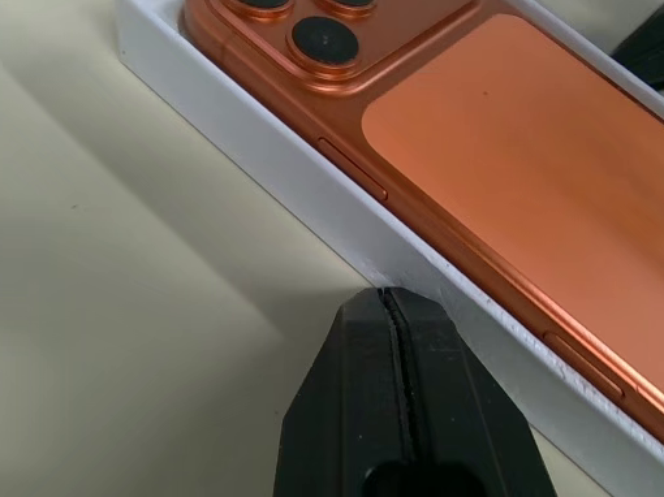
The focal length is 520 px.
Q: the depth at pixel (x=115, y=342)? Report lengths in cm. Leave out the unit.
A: 8.6
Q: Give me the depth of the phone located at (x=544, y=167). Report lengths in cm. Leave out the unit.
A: 10.3
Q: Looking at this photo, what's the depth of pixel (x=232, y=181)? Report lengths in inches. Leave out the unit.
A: 4.3
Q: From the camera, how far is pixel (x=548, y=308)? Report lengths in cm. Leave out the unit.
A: 8.5
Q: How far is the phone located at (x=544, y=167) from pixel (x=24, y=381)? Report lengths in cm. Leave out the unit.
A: 10.1
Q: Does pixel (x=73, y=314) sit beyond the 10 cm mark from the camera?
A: No.
